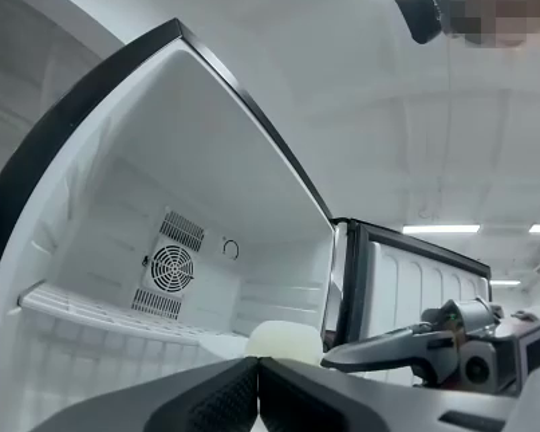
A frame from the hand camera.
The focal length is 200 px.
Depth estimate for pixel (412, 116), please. Roughly 210.5 centimetres from the viewpoint.
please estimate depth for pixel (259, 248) Roughly 46.4 centimetres.
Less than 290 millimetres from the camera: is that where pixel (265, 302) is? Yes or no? No.
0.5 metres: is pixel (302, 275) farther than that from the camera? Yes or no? No.
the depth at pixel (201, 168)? Around 29.9 centimetres.
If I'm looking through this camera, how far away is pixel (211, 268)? Pixel (211, 268) sits about 38.8 centimetres away.
